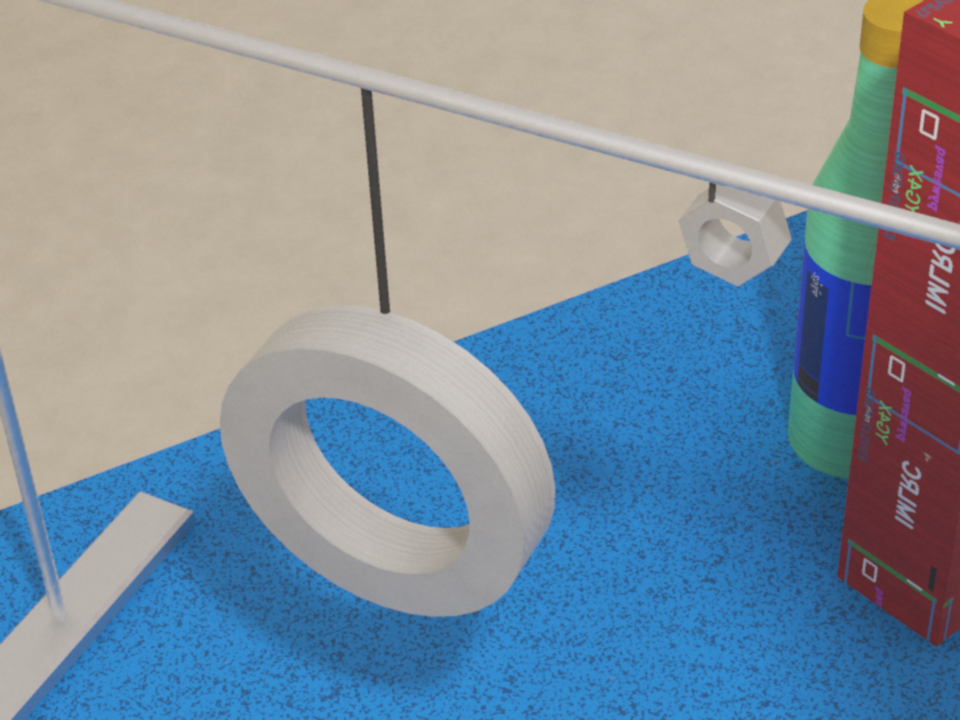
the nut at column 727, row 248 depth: 22.5 in
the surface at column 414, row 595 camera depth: 27.3 in
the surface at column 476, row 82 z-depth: 108.9 in
